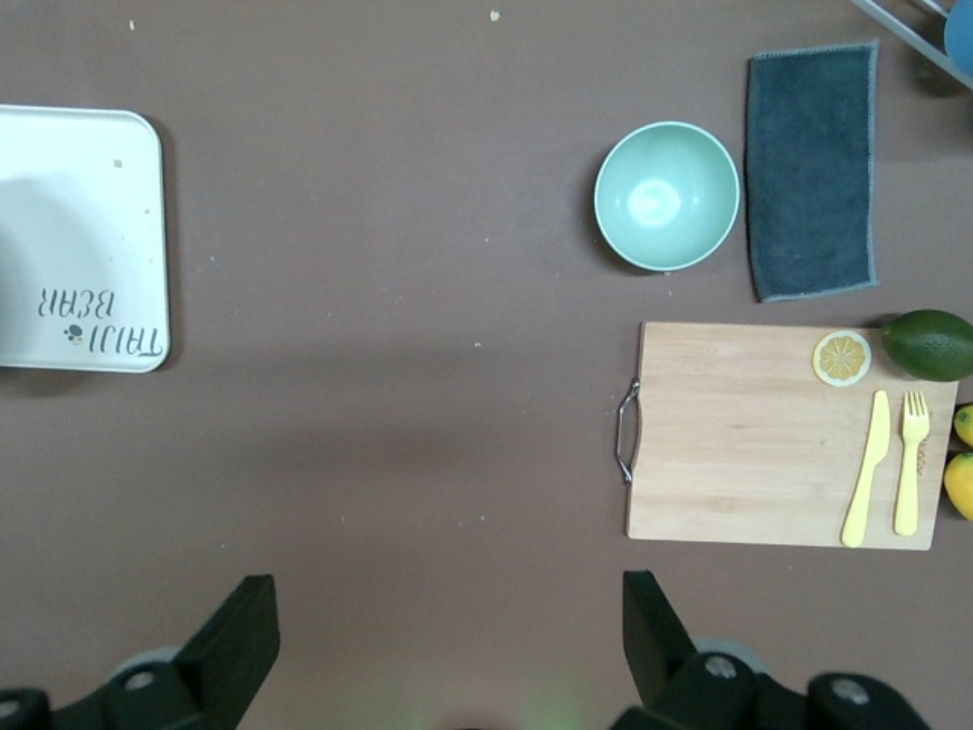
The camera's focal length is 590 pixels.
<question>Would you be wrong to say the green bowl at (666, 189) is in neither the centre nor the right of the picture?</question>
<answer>Yes.</answer>
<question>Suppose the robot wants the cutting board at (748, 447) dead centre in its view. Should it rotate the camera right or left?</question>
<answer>Right.</answer>
